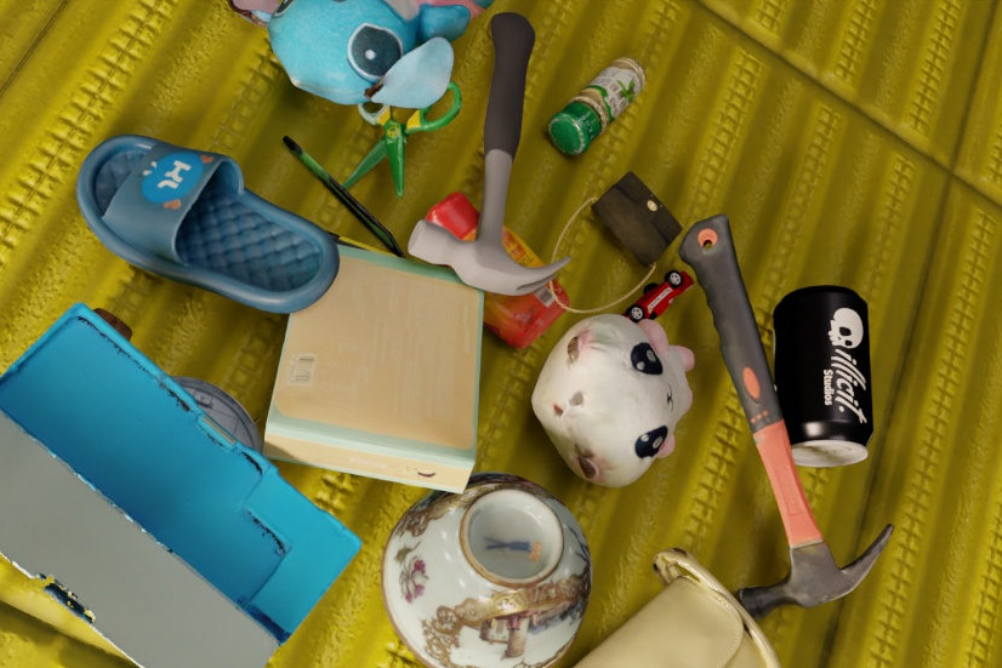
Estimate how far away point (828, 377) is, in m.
0.937
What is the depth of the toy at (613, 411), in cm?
89.6
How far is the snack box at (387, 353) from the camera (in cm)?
80.4
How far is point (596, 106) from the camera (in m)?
0.972
